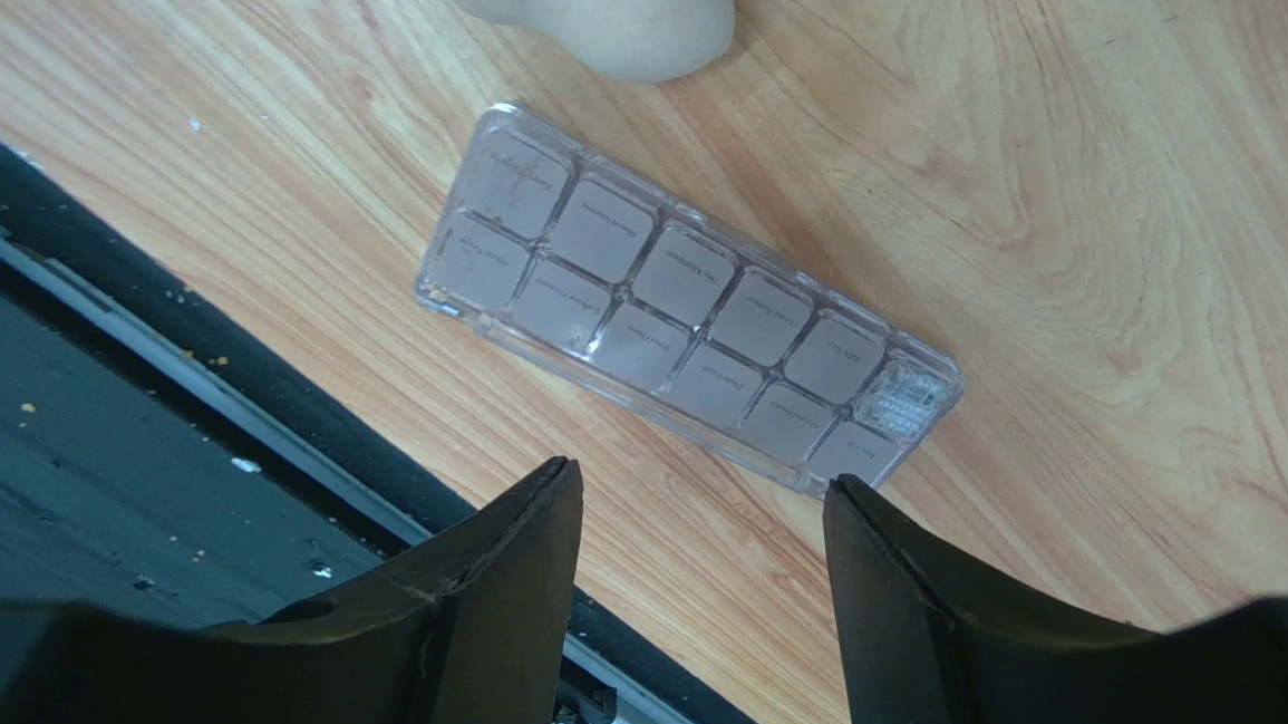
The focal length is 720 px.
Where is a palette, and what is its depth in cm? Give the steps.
Position in the image: (587, 271)
Opposite edges: (449, 194), (921, 439)
Apparent span = √((921 − 449)² + (439 − 194)²) = 532 px
Physical span ≈ 12.8 cm
Distance = focal length × physical span / apparent span = 720 × 12.8 / 532 = 17.3 cm
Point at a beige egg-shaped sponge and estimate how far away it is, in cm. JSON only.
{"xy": [641, 40], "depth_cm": 12.3}
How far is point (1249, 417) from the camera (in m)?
0.20
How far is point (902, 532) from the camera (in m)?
0.10
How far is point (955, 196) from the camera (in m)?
0.17
